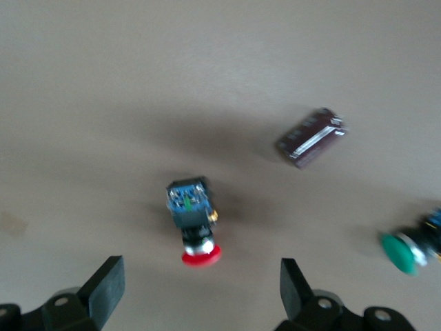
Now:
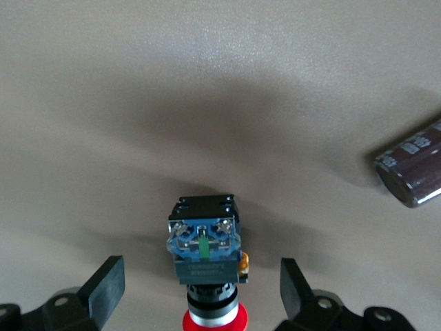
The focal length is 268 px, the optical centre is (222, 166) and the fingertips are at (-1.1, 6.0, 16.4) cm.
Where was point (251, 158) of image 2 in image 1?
[211, 153]
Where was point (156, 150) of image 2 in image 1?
[155, 152]
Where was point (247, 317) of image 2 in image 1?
[220, 250]
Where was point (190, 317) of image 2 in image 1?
[185, 251]
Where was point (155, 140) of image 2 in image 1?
[155, 146]
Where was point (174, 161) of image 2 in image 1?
[167, 158]
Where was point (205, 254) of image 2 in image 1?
[188, 207]
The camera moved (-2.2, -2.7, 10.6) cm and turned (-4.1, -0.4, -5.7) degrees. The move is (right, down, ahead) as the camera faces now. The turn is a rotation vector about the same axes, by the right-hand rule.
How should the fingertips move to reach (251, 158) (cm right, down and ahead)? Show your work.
Same point in image 1: (211, 153)
Lens distortion: small
Without the rotation = (211, 153) rotated by (4.1, 0.4, 5.7) degrees = (215, 133)
Shift in x = 215 - 251 = -36 px
Pixels from centre = 215 - 222 = -7 px
Depth = (focal length * move right - pixels from centre * move ahead) / shift = (268 * (-2.2) - (-7) * 10.6) / (-36) = (-589.6 - (-74.2)) / (-36) = -515.4 / (-36) = 14.3 cm
Right of the camera = (x - centre x) * depth / focal length = (251 - 222) * 14.3 / 268 = 1.5 cm
Down from the camera = (y - centre y) * depth / focal length = (158 - 166) * 14.3 / 268 = -0.4 cm
Offset = (right, down, depth) - fingertips = (1.5, -0.4, 14.3) - (-1.1, 6.0, 16.4) = (2.6, -6.4, -2.1) cm
Between the fingers? no
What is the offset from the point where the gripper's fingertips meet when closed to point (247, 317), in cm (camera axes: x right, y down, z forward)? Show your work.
Same point in image 1: (220, 250)
Lens distortion: small
Without the rotation = (220, 250) rotated by (4.1, 0.4, 5.7) degrees = (215, 229)
Shift in y = 229 - 317 = -88 px
Pixels from centre = 229 - 166 = 63 px
Depth = (focal length * move down - pixels from centre * move ahead) / shift = (268 * (-2.7) - 63 * 10.6) / (-88) = (-723.6 - 667.8) / (-88) = -1391.4 / (-88) = 15.8 cm
Right of the camera = (x - centre x) * depth / focal length = (247 - 222) * 15.8 / 268 = 1.5 cm
Down from the camera = (y - centre y) * depth / focal length = (317 - 166) * 15.8 / 268 = 8.9 cm
Offset = (right, down, depth) - fingertips = (1.5, 8.9, 15.8) - (-1.1, 6.0, 16.4) = (2.6, 2.9, -0.6) cm
Between the fingers? no
